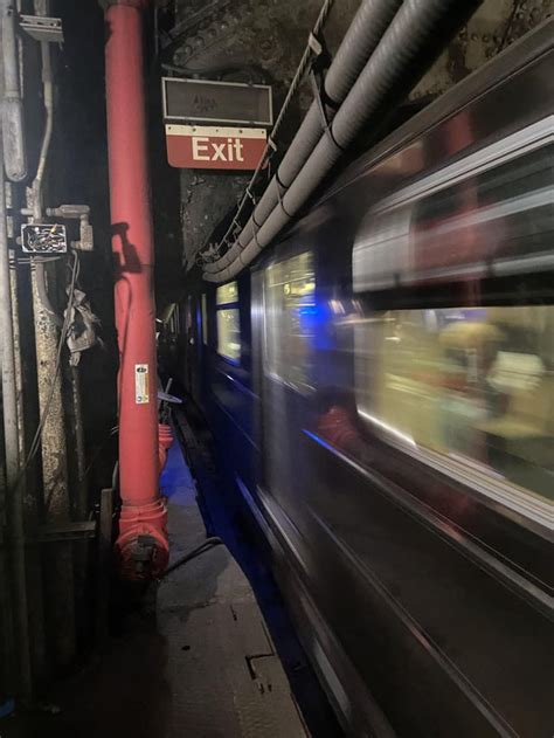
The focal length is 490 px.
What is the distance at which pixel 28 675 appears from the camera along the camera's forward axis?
2406 millimetres

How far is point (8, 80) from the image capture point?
2254 millimetres

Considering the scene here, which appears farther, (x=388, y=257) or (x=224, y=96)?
(x=224, y=96)

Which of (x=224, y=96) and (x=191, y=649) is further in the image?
(x=224, y=96)

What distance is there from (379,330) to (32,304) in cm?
175

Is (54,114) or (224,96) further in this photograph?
(224,96)

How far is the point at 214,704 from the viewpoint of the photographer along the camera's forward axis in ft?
7.74

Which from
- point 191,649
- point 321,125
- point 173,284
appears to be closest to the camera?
point 321,125

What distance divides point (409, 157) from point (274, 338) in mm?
2376

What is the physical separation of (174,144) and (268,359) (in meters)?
1.79

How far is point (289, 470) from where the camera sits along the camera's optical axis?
359 centimetres

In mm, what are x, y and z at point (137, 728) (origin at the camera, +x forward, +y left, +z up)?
(2273, 643, -1653)

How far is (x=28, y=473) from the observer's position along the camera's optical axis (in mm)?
2537

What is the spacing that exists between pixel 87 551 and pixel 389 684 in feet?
5.81

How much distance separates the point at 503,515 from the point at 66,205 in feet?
8.36

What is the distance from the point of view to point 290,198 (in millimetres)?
2430

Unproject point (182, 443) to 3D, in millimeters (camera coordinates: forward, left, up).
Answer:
(8758, 1670, -1327)

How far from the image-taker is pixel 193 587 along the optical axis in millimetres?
3254

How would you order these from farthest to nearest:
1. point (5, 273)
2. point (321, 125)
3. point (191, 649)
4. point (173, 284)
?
point (173, 284)
point (191, 649)
point (5, 273)
point (321, 125)

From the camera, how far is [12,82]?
226cm

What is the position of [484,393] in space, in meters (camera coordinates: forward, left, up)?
(1.48, -0.62, -0.07)

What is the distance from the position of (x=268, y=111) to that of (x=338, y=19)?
2.38ft

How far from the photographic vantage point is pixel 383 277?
2045 millimetres
